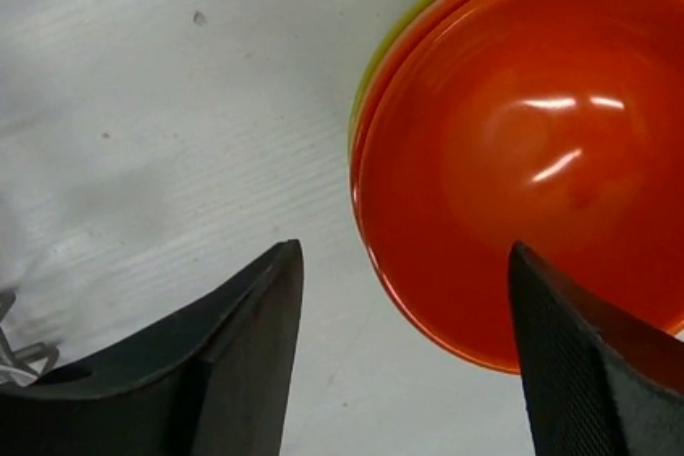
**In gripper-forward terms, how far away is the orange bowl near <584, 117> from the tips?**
Close to 2.2 inches.

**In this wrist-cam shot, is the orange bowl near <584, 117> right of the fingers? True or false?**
True

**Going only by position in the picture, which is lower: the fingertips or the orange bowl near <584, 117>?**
In the picture, the fingertips appear lower than the orange bowl near <584, 117>.

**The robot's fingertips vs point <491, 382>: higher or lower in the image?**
In the image, the robot's fingertips appear higher than point <491, 382>.

